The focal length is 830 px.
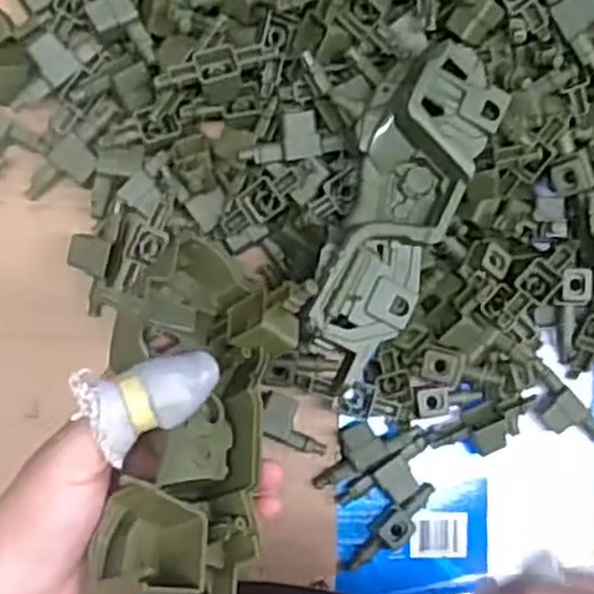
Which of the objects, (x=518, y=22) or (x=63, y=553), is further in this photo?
(x=518, y=22)

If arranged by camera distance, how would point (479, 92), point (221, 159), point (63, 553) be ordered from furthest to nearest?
point (221, 159), point (479, 92), point (63, 553)

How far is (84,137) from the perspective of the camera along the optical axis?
48.6 centimetres

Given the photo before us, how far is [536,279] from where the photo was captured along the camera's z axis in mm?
484

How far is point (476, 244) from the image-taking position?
1.583 feet

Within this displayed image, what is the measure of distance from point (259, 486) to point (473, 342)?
20.5 centimetres

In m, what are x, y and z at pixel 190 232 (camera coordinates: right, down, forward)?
(-0.061, -0.037, 0.480)

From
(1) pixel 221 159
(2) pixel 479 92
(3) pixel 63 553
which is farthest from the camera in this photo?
(1) pixel 221 159

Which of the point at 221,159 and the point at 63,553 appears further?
the point at 221,159

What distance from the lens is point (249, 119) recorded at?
479mm

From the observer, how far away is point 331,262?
405mm

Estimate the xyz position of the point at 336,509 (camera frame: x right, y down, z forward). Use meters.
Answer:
(0.023, 0.125, 0.485)

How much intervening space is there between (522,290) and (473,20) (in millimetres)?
149

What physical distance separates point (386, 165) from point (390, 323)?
84 millimetres

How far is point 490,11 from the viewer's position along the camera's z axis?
1.503 feet

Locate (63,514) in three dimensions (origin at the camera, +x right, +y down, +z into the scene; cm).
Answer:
(-7.9, 7.3, 27.7)

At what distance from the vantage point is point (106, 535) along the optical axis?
0.952 ft

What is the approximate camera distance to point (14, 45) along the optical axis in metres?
0.48

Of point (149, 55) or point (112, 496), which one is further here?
point (149, 55)

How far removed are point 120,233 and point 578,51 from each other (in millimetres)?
278

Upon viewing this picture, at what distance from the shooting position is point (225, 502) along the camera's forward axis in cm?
31.7

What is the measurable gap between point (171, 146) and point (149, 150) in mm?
14
